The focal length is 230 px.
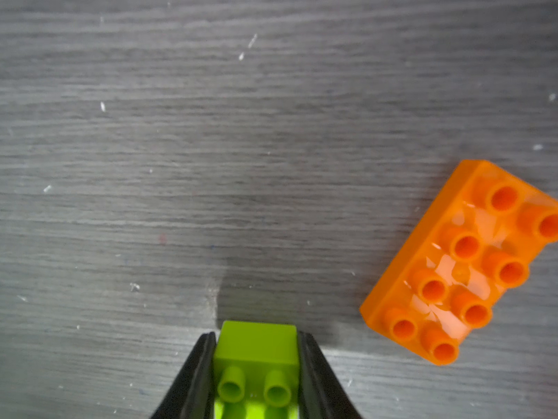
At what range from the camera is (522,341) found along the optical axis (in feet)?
0.31

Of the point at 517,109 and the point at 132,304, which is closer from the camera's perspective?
the point at 517,109

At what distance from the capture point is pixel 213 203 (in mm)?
91

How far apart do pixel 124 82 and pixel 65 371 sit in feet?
0.45

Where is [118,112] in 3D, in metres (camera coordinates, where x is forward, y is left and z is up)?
(0.086, 0.061, 0.034)

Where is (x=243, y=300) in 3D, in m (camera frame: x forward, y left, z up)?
(0.099, 0.015, -0.036)

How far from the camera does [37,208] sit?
0.315 feet

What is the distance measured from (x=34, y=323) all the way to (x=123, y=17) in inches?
5.46

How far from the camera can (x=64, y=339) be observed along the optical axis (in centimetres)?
11.0

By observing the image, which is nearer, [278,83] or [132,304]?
[278,83]

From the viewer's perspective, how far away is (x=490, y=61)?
76 millimetres

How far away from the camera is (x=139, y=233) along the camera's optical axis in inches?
3.76

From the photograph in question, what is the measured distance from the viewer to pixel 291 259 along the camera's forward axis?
0.09 metres

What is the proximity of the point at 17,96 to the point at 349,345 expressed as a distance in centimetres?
16.4

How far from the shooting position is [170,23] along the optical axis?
78mm
